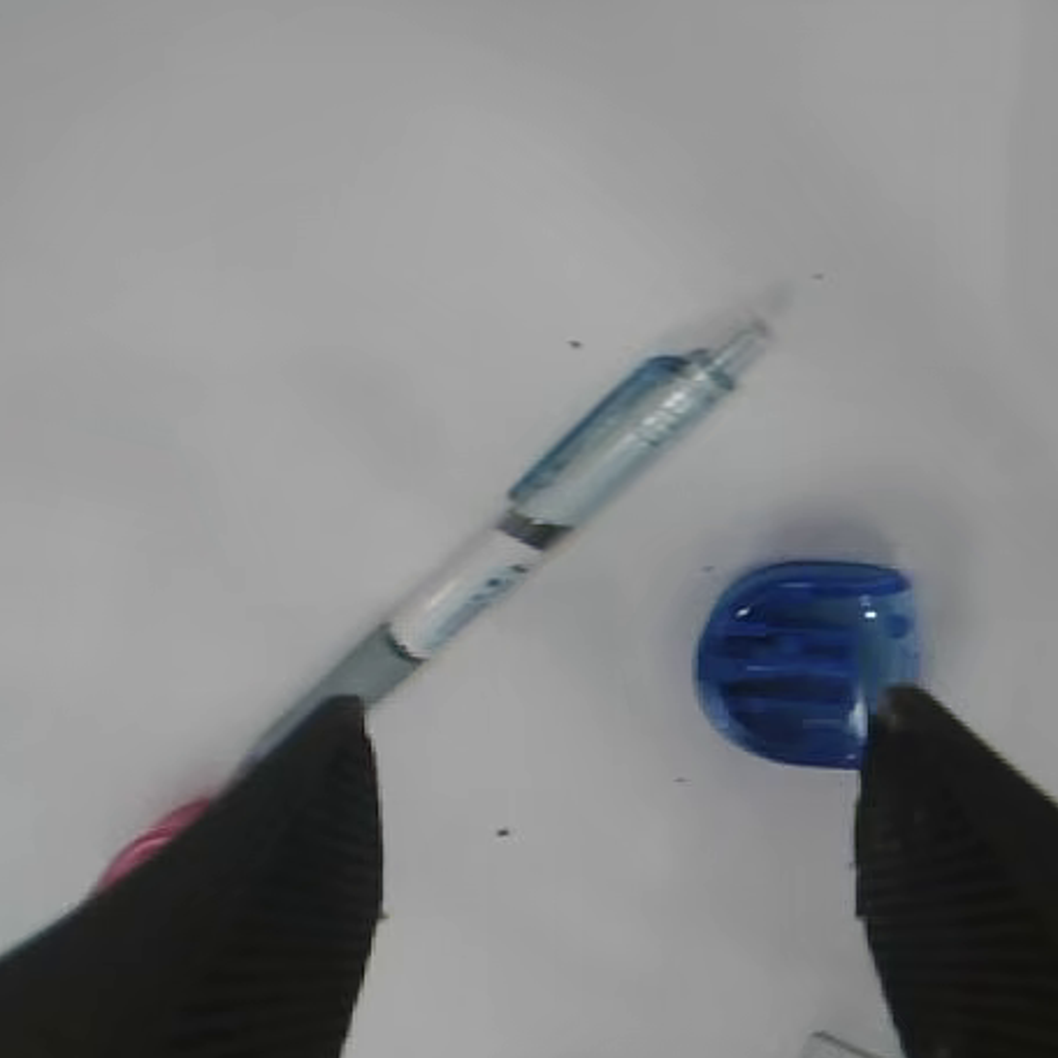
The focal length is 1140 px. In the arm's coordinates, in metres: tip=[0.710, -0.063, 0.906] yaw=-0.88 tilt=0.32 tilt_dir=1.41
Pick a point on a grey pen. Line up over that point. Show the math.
Grey pen: pixel (671, 390)
Going straight down, the gripper lands at: (716, 506)
Gap right in the image ≈ -0.009 m
Gap up in the image ≈ 0.024 m
Image right, in the arm's axes = (cos(yaw), sin(yaw)) = (cos(-0.88), sin(-0.88)) = (0.637, -0.771)
Image up, in the arm's axes = (-sin(yaw), cos(yaw)) = (0.771, 0.637)
Move = gap right × image right + gap up × image up = -0.009 × (0.637, -0.771) + 0.024 × (0.771, 0.637) = (0.013, 0.022) m
Target = tip + move = (0.710, -0.063) + (0.013, 0.022) = (0.723, -0.041) m
Distance to move = √(0.013² + 0.022²) = 0.026 m
Already lined up (within 0.02 m)? 0.026 ≥ 0.02, so no
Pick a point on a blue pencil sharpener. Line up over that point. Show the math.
Blue pencil sharpener: pixel (806, 643)
Going straight down, the gripper lands at: (716, 506)
Gap right in the image ≈ 0.019 m
Gap up in the image ≈ -0.021 m
Image right, in the arm's axes = (cos(yaw), sin(yaw)) = (cos(-0.88), sin(-0.88)) = (0.637, -0.771)
Image up, in the arm's axes = (-sin(yaw), cos(yaw)) = (0.771, 0.637)
Move = gap right × image right + gap up × image up = 0.019 × (0.637, -0.771) + (-0.021) × (0.771, 0.637) = (-0.004, -0.028) m
Target = tip + move = (0.710, -0.063) + (-0.004, -0.028) = (0.706, -0.091) m
Distance to move = √((-0.004)² + (-0.028)²) = 0.028 m
Already lined up (within 0.02 m)? 0.028 ≥ 0.02, so no
